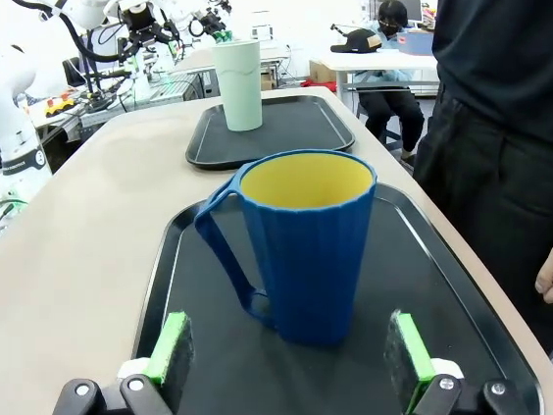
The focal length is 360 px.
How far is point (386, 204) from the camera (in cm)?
39.2
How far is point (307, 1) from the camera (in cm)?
419.9
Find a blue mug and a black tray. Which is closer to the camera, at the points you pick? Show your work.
Blue mug: pixel (305, 280), depth ≈ 19.6 cm
Black tray: pixel (296, 122), depth ≈ 64.9 cm
Compare the depths: 19.6 < 64.9
Closer to the camera: blue mug
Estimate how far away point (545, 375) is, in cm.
19.2
